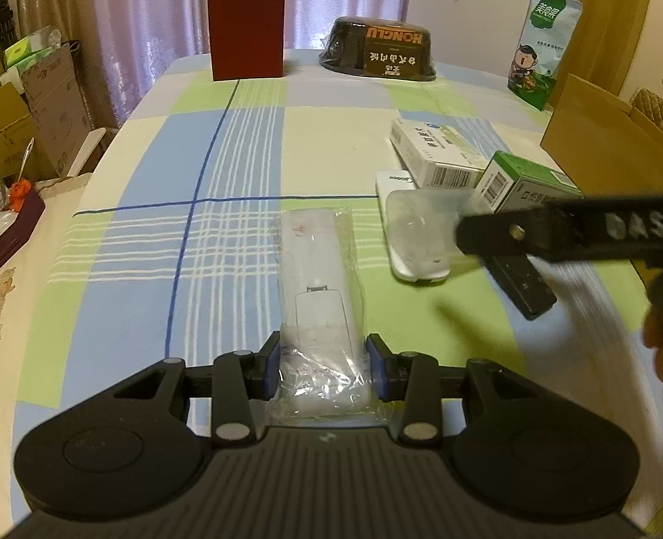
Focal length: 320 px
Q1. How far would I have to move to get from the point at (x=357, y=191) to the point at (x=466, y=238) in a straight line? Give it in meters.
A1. 0.144

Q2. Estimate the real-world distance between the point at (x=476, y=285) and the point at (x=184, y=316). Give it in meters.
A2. 0.196

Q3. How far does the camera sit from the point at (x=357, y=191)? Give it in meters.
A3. 0.263

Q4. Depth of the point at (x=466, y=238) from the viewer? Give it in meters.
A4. 0.133

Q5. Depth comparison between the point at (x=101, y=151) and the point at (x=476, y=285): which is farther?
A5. point at (x=101, y=151)

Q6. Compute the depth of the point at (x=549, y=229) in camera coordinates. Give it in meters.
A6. 0.076

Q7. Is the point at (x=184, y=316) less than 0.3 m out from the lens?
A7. Yes

